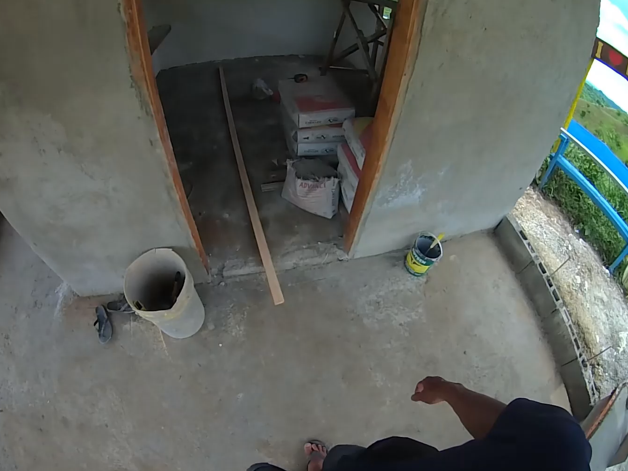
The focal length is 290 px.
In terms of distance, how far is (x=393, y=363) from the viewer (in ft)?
4.38

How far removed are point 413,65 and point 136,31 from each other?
0.83 m

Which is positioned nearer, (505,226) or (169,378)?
(169,378)

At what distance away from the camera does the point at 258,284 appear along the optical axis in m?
1.54

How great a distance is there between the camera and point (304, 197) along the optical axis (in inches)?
66.95

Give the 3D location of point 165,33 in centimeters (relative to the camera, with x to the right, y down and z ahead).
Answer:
(-199.3, -281.8, 285.5)

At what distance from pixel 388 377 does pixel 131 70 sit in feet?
5.29

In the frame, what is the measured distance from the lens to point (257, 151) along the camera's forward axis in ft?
7.06

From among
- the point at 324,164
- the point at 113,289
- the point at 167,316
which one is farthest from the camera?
the point at 324,164

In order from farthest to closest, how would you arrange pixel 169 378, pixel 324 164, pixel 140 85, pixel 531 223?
pixel 531 223, pixel 324 164, pixel 169 378, pixel 140 85

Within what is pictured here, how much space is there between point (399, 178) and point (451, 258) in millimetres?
869

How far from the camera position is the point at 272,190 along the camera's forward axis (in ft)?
6.26

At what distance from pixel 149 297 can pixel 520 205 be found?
320.6 centimetres

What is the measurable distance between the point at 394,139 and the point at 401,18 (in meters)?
0.46

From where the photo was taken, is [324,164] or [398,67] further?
[324,164]

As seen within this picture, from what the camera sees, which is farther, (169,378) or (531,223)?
(531,223)

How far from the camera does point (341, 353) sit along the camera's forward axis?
4.427 feet

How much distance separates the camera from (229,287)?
1.50 meters

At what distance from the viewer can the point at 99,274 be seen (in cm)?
119.0

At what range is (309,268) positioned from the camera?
1635mm

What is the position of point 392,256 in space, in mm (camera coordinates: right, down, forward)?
(491, 133, 1743)

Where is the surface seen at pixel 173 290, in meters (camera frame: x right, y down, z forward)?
(-0.691, 0.278, 1.292)

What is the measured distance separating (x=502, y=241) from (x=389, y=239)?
1053 mm
